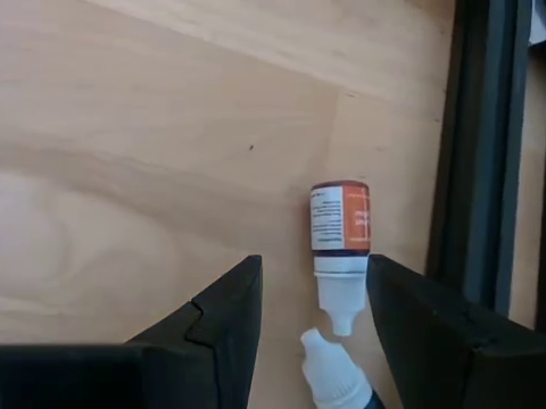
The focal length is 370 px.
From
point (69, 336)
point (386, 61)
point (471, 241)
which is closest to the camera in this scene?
point (69, 336)

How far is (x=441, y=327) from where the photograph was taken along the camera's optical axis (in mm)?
66

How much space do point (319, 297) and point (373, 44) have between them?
0.331 ft

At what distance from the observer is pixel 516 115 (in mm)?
138

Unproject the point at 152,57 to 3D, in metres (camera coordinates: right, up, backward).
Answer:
(-0.040, 0.049, -0.123)

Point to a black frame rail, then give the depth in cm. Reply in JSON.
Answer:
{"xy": [481, 170], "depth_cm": 13.1}

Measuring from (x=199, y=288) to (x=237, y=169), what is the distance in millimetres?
40

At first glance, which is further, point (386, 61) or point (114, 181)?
point (386, 61)

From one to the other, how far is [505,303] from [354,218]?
0.063m

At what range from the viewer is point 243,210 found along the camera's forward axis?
0.404ft

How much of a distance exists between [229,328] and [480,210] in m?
0.105

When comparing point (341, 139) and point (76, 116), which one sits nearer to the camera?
point (76, 116)

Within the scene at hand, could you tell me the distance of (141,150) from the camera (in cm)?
11.8

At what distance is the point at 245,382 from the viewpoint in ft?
0.263

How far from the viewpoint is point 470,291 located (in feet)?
0.402

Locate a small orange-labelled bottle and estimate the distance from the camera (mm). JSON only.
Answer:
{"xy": [341, 233], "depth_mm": 115}

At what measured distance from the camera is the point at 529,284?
0.147 m

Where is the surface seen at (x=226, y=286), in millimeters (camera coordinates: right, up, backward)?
(-10, -18, -82)

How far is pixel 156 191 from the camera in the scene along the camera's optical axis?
0.383ft
